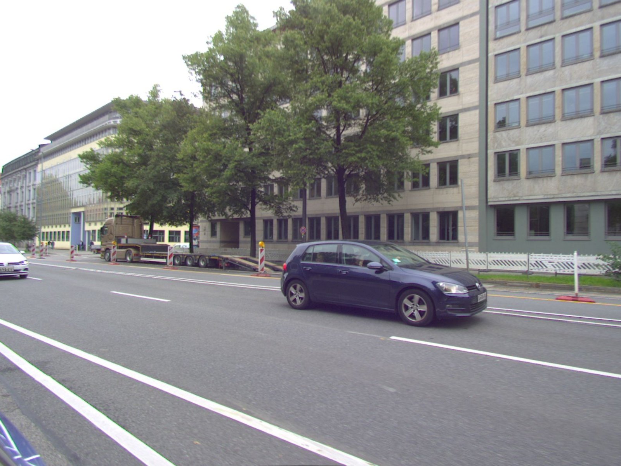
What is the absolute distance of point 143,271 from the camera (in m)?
18.9

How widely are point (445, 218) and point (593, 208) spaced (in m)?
9.76

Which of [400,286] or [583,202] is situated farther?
[583,202]

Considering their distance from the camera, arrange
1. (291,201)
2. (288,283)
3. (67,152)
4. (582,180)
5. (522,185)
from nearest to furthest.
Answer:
(288,283) → (582,180) → (522,185) → (291,201) → (67,152)

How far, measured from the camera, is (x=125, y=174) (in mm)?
32868

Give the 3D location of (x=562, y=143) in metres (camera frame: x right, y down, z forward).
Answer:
(14.14, -4.91, 21.84)

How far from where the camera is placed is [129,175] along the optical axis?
35929mm

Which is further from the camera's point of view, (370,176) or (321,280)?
(370,176)

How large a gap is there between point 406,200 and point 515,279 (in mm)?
11845

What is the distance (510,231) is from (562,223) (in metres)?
6.51

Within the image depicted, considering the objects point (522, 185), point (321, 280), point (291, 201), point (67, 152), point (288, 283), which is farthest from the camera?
point (67, 152)

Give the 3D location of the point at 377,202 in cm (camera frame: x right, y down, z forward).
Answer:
(513, -222, 2948)

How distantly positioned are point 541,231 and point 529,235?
593 cm

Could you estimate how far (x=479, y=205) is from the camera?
80.9 feet

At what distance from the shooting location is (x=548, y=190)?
22169 mm

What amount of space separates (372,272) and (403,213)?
21749 millimetres

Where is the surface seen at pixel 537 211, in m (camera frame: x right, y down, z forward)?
(16.06, -1.47, 27.50)

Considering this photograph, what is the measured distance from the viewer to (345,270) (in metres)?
7.38

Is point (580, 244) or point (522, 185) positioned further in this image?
point (522, 185)

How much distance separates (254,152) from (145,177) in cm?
1110

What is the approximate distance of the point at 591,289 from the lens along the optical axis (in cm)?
1502

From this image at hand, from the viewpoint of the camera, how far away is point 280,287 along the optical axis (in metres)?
8.33

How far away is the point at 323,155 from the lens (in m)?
19.8
